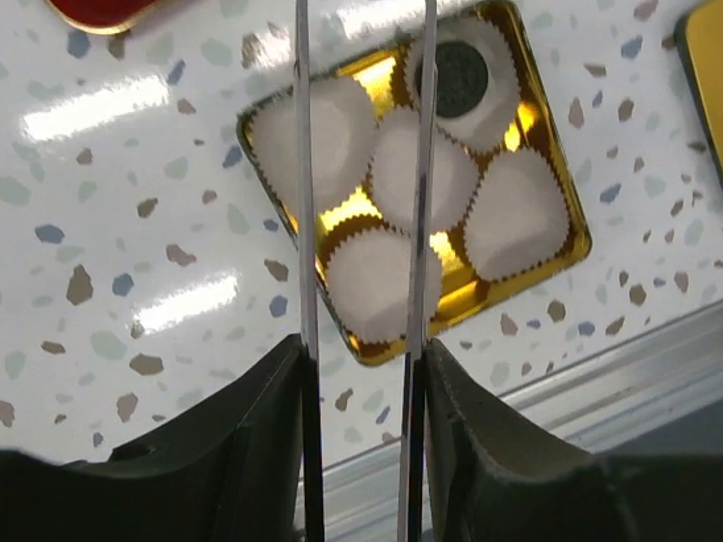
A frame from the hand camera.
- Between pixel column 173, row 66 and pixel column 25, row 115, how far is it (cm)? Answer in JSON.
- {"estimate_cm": 8.8}
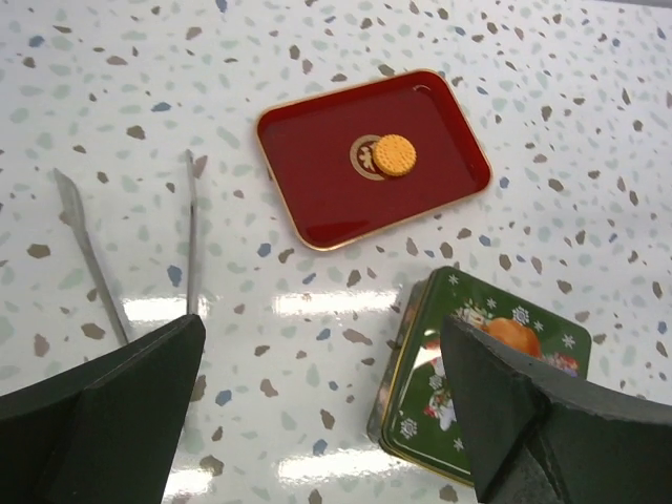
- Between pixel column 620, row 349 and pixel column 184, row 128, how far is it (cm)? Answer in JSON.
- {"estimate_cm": 54.2}
